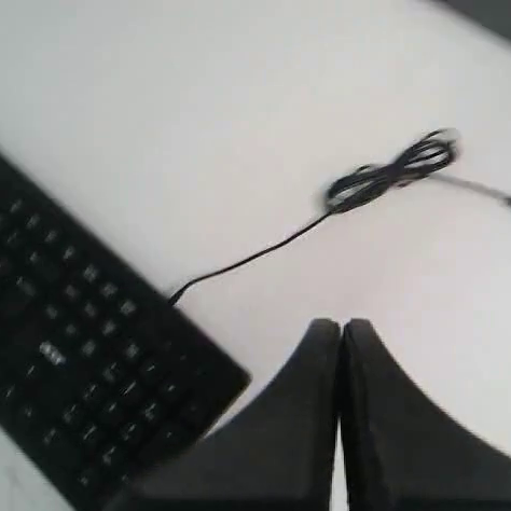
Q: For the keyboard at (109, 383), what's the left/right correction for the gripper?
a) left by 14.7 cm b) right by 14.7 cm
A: a)
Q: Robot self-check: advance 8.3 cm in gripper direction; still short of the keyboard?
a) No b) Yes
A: b)
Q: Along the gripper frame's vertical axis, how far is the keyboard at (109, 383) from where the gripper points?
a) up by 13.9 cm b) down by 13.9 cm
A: b)
